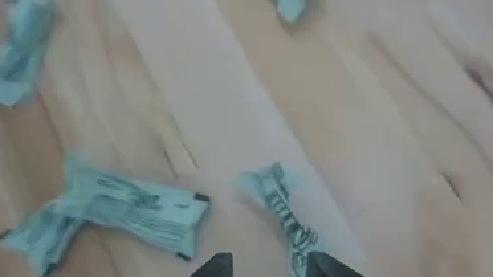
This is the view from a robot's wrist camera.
### Which horizontal direction in the image must a gripper holding the longer sachet at (102, 212) go to deliver it to the small crumpled sachet at (282, 206), left or right?
right

### Is the small crumpled sachet at (282, 206)'s pixel column index in the image higher than the longer sachet at (102, 212)'s?
yes

